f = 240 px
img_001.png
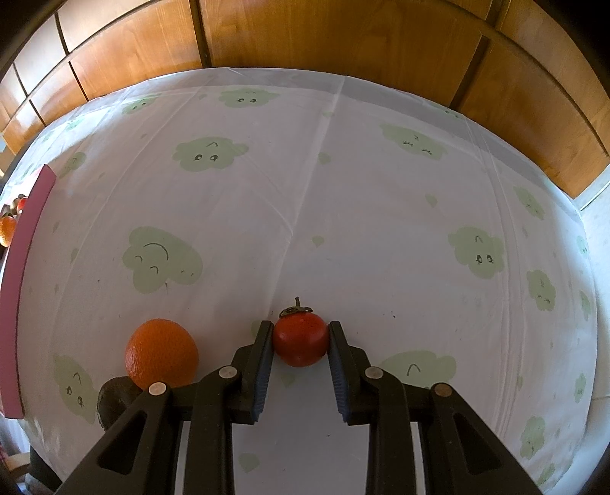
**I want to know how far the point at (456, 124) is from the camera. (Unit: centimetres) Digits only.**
21.4

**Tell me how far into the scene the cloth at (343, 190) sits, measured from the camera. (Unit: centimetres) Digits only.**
16.0

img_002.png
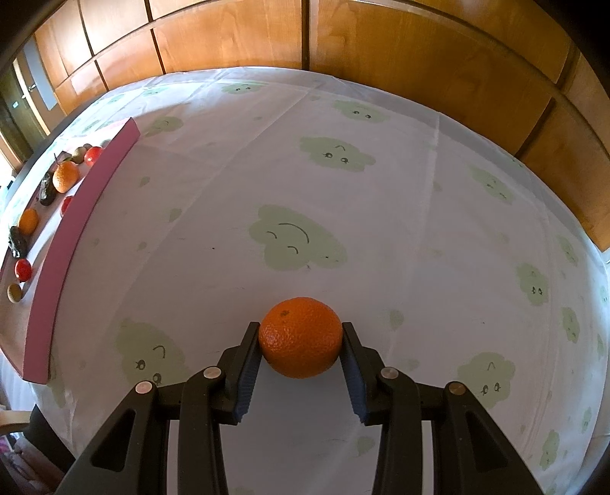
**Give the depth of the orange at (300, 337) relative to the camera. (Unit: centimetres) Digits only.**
9.9

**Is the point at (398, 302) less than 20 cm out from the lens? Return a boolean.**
true

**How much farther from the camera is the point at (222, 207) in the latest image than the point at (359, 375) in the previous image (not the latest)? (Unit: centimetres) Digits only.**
8.6

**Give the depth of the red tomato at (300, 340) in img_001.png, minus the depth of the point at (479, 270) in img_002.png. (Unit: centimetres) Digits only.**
-4.4

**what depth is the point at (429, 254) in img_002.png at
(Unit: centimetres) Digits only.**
15.5

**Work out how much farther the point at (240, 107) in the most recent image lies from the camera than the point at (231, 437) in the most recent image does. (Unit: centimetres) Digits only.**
12.4

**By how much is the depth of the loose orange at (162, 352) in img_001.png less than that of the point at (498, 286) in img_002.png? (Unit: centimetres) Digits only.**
5.8

